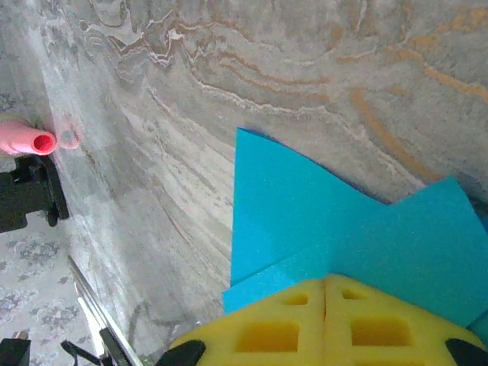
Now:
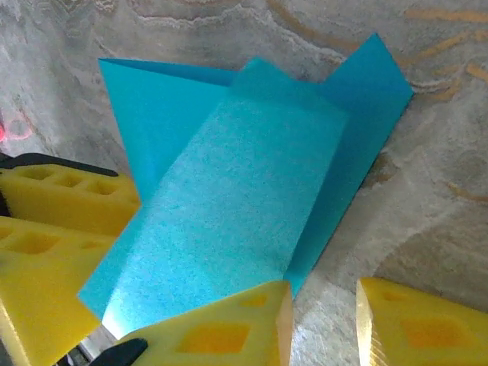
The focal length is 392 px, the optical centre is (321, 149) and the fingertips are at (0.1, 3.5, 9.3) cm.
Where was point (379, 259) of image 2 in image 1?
out of view
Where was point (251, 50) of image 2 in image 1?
[335, 160]
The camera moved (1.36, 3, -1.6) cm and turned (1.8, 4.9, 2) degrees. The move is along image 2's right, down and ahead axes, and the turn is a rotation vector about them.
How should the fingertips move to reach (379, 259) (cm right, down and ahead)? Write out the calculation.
Match in image 1: out of view, so can't triangulate
Estimated depth: about 8.8 cm
Right of the camera = (x - centre x) * depth / focal length = (379 - 321) * 8.8 / 392 = 1.3 cm
Down from the camera = (y - centre y) * depth / focal length = (259 - 149) * 8.8 / 392 = 2.5 cm
Offset = (right, down, depth) - fingertips = (1.3, 2.5, 8.8) - (0.1, 3.5, 9.3) = (1.2, -1.0, -0.5) cm
Is that point where the fingertips would close? maybe
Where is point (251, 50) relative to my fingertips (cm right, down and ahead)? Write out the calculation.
Match in image 1: (335, 160)
Lens distortion: small
Corrected for the turn = (335, 160) rotated by (-1.8, -4.9, -2) degrees = (302, 172)
Parallax in y = 172 - 50 = 122 px
Pixels from centre = 172 - 149 = 23 px
Depth = (focal length * move down - pixels from centre * move ahead) / parallax = (392 * 3 - 23 * (-1.6)) / 122 = (1176 - (-36.8)) / 122 = 1212.8 / 122 = 9.9 cm
Right of the camera = (x - centre x) * depth / focal length = (251 - 321) * 9.9 / 392 = -1.8 cm
Down from the camera = (y - centre y) * depth / focal length = (50 - 149) * 9.9 / 392 = -2.5 cm
Offset = (right, down, depth) - fingertips = (-1.8, -2.5, 9.9) - (0.1, 3.5, 9.3) = (-1.9, -6.0, 0.6) cm
Is that point where the fingertips would close? no
